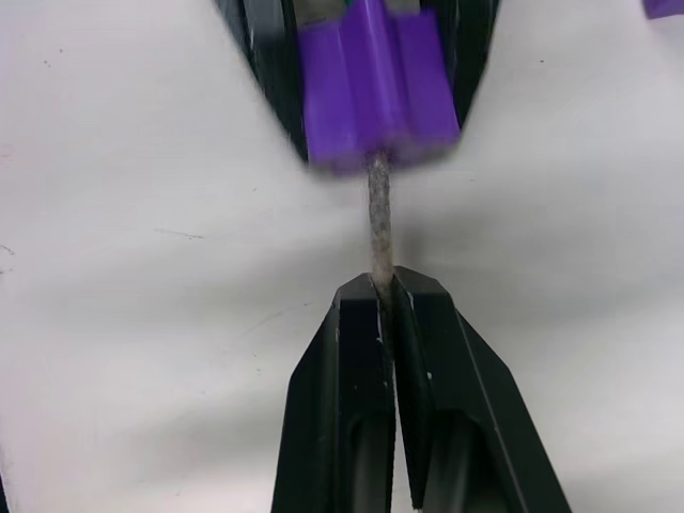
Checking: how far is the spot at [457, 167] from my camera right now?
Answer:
104 mm
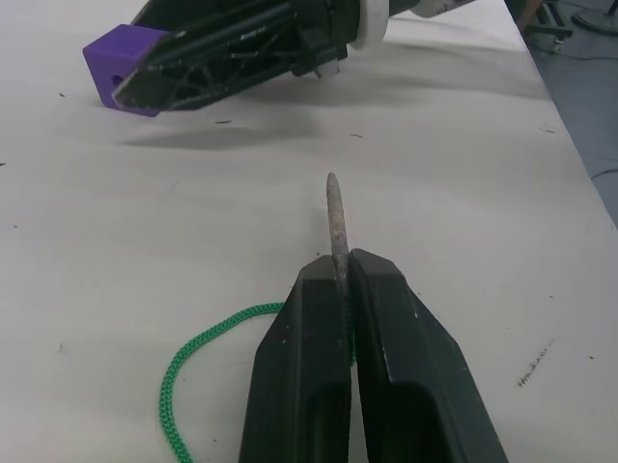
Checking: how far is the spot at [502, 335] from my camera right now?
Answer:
111 mm
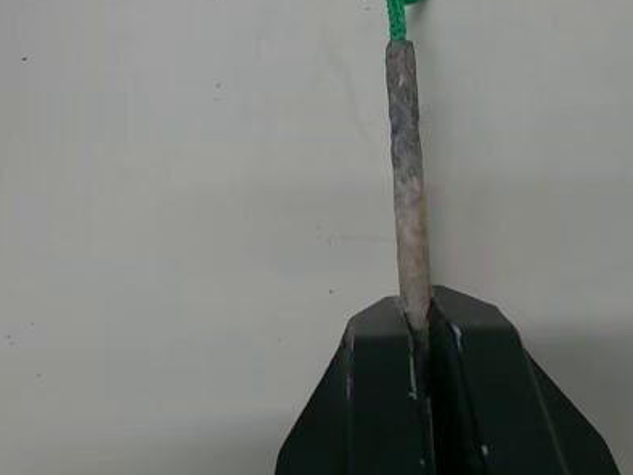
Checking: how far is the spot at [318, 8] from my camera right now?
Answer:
126 mm
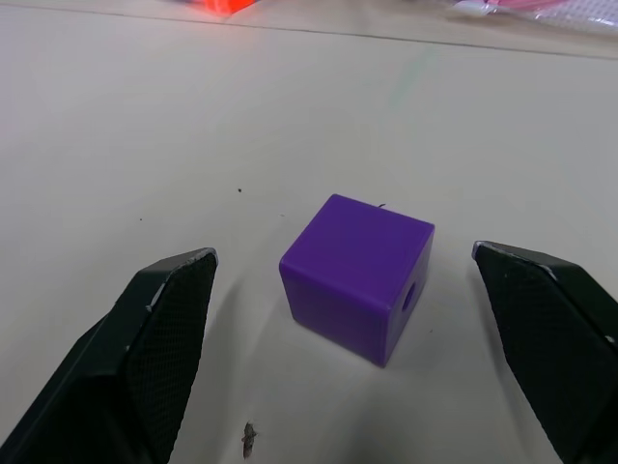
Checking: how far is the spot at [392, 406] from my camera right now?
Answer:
91 mm
